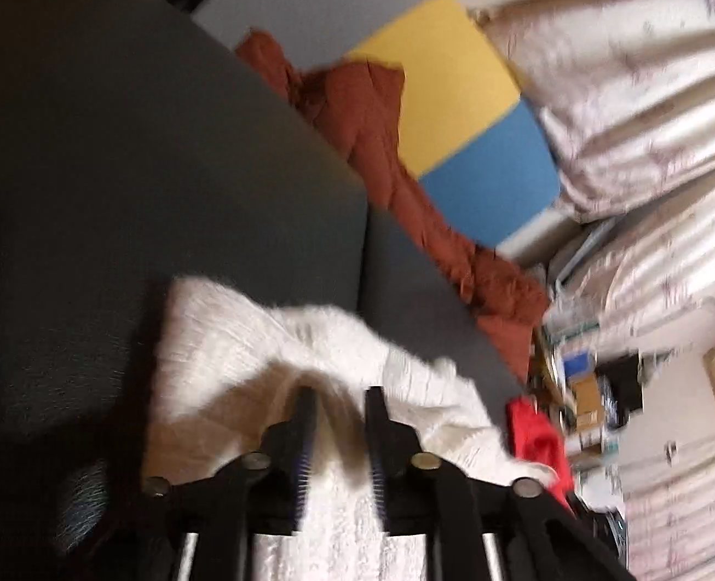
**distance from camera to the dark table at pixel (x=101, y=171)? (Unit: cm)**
11.8 cm

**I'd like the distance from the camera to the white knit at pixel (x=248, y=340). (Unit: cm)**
12.5 cm

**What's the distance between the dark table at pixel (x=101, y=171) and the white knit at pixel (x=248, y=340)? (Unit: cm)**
11.2 cm

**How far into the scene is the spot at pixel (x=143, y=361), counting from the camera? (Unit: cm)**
10.8 cm

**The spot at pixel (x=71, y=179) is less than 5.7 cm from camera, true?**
nope

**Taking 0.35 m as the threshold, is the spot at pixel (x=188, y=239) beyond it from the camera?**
nope

